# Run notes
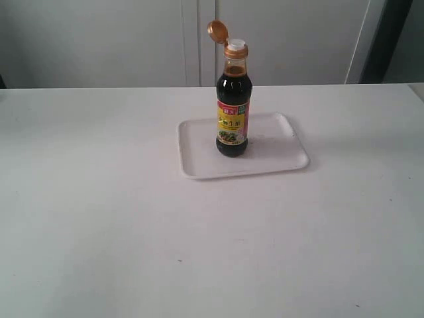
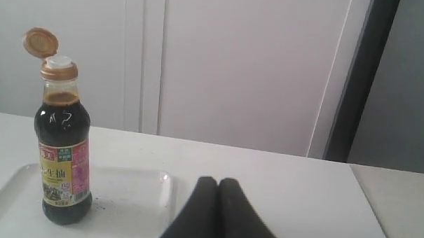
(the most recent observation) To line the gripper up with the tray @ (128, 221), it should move 13 centimeters left and 26 centimeters down.
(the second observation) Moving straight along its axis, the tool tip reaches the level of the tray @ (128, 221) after 33 centimeters.
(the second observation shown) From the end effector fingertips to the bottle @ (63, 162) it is 38 centimeters.
